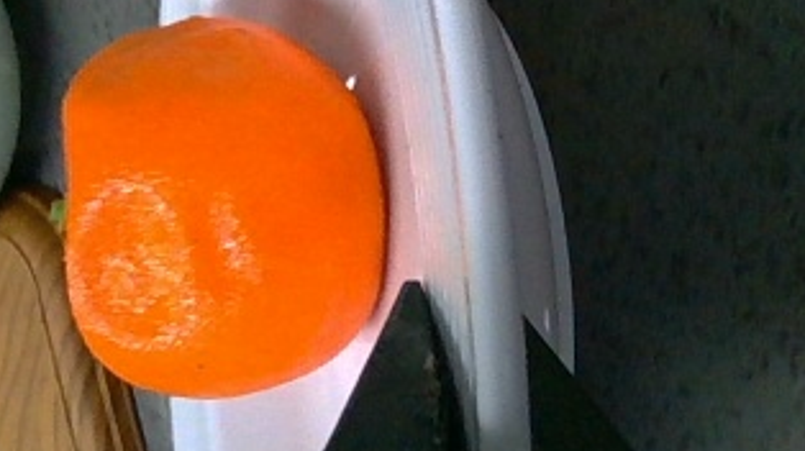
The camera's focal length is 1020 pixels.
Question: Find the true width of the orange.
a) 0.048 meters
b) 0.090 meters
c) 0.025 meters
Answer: a

